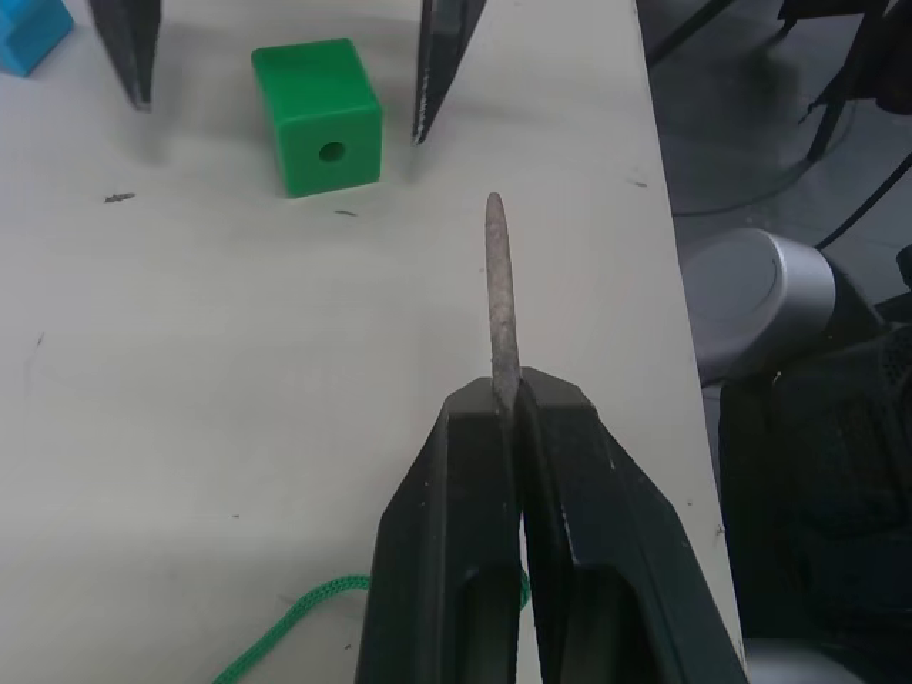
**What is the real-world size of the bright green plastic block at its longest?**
My estimate is 3.9 centimeters.

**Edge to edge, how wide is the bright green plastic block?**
Best guess: 2.7 centimeters.

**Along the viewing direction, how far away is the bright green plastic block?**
I'd estimate 14.3 centimeters.

